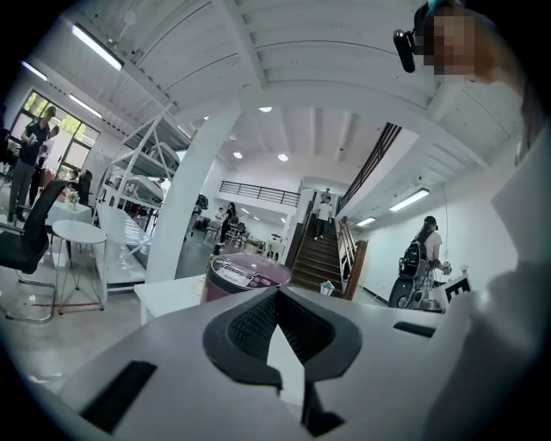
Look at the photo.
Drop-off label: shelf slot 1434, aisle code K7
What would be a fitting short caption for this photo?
Gripper's view of a bright white hall
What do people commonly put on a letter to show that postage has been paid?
A stamp
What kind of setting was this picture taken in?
A large, white indoor hall
depth of the point at (309, 276) relative to the point @ (244, 274), how much more
Use a full sentence.
The camera's distance to the point at (309, 276) is greater than its distance to the point @ (244, 274) by 2.46 m.
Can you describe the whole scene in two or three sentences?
A fisheye view looks past a black-tipped gripper into a large, white, high-ceilinged room. A staircase rises in the middle, with a white pillar and a metal-framed rack to its left. Several people are standing around, and a round container with a clear pinkish lid sits just beyond the gripper.
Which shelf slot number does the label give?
The label gives shelf slot 1434.
